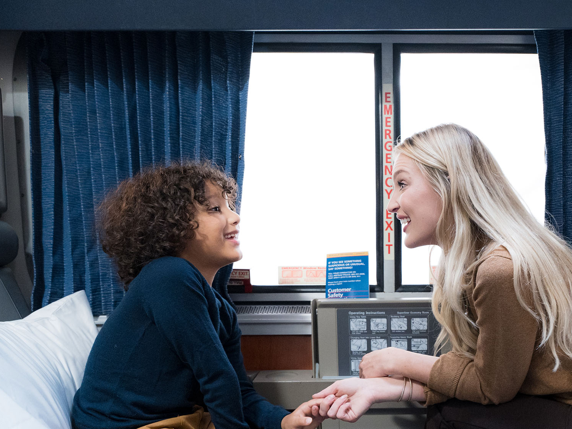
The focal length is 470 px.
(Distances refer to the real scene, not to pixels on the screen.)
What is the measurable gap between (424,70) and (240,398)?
1675mm

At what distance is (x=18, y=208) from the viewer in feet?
6.55

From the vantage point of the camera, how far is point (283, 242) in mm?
2157

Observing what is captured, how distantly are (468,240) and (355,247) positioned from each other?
104cm

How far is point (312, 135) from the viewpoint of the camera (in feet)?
7.11

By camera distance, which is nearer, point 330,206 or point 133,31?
point 133,31

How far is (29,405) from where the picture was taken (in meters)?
0.97

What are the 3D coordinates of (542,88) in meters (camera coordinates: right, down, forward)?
(1.05, -0.52, 1.95)

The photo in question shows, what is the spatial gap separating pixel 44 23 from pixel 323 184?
1260 mm

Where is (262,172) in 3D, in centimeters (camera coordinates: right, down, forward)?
(-11, -19, 215)

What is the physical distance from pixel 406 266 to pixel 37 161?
166 cm

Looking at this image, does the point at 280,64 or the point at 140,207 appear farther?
the point at 280,64

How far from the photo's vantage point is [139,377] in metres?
1.08

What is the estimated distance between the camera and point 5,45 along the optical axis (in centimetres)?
197

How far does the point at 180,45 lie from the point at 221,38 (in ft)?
0.55

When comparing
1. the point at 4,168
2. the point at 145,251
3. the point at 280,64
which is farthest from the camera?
the point at 280,64

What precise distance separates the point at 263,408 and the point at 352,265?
625 millimetres

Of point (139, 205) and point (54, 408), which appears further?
point (139, 205)

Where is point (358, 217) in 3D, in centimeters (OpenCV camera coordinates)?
(33, 1, 214)

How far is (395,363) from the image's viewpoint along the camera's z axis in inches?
46.0

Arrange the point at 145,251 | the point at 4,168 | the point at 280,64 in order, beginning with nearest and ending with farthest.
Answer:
the point at 145,251, the point at 4,168, the point at 280,64

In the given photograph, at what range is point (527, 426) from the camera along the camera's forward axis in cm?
99

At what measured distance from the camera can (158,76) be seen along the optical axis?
75.0 inches
